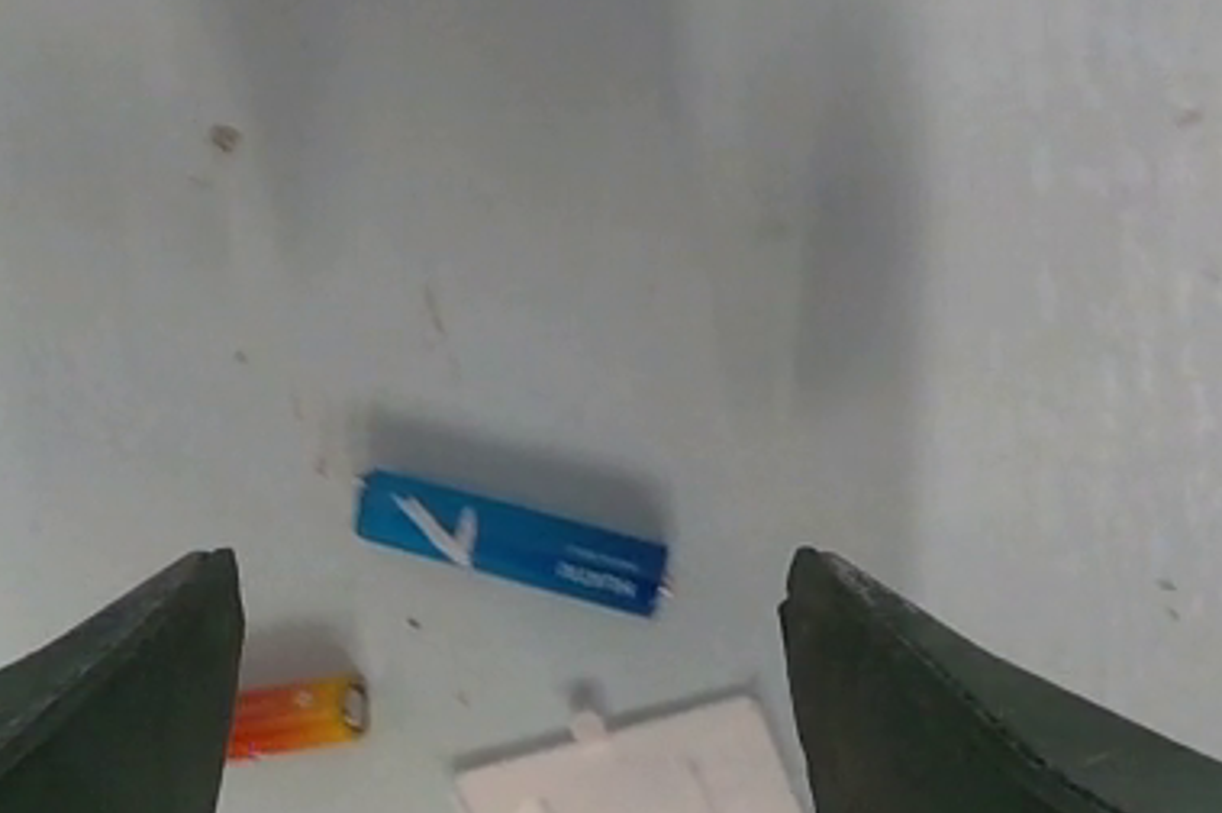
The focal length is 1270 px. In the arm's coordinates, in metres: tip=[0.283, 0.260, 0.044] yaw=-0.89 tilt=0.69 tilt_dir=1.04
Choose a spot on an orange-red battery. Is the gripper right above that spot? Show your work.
Orange-red battery: pixel (307, 714)
Going straight down, the gripper lands at: (554, 530)
Gap right in the picture ≈ -0.037 m
Gap up in the picture ≈ -0.031 m
Picture right, in the arm's axes = (cos(yaw), sin(yaw)) = (cos(-0.89), sin(-0.89)) = (0.629, -0.777)
Picture up, in the arm's axes = (-sin(yaw), cos(yaw)) = (0.777, 0.629)
Move = gap right × picture right + gap up × picture up = -0.037 × (0.629, -0.777) + (-0.031) × (0.777, 0.629) = (-0.047, 0.009) m
Target = tip + move = (0.283, 0.260) + (-0.047, 0.009) = (0.236, 0.269) m
Length of the move = √((-0.047)² + 0.009²) = 0.048 m
Lined up (within 0.02 m)? 0.048 ≥ 0.02, so no
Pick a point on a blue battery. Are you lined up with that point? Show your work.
Blue battery: pixel (417, 514)
Going straight down, the gripper lands at: (554, 530)
Gap right in the picture ≈ -0.018 m
Gap up in the picture ≈ 0.002 m
Picture right, in the arm's axes = (cos(yaw), sin(yaw)) = (cos(-0.89), sin(-0.89)) = (0.629, -0.777)
Picture up, in the arm's axes = (-sin(yaw), cos(yaw)) = (0.777, 0.629)
Move = gap right × picture right + gap up × picture up = -0.018 × (0.629, -0.777) + 0.002 × (0.777, 0.629) = (-0.010, 0.015) m
Target = tip + move = (0.283, 0.260) + (-0.010, 0.015) = (0.273, 0.275) m
Length of the move = √((-0.010)² + 0.015²) = 0.018 m
Lined up (within 0.02 m)? 0.018 < 0.02, so yes
